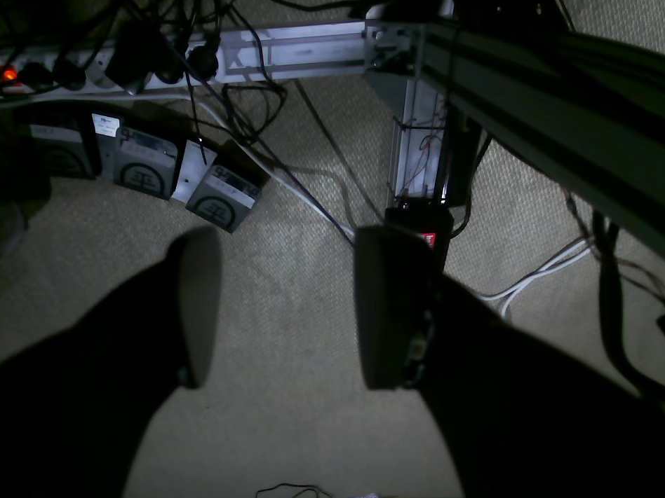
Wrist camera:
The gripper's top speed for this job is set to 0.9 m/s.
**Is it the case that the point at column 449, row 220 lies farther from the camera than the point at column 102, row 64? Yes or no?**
Yes.

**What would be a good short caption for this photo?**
Dim gripper view of a metal frame and tangled cables

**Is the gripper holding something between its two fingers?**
No, nothing is between them.

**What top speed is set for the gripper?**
The gripper's top speed is set to 0.9 m/s.

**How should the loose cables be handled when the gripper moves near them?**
Move slowly and keep the fingers clear of the cables so they don't get snagged or pulled.

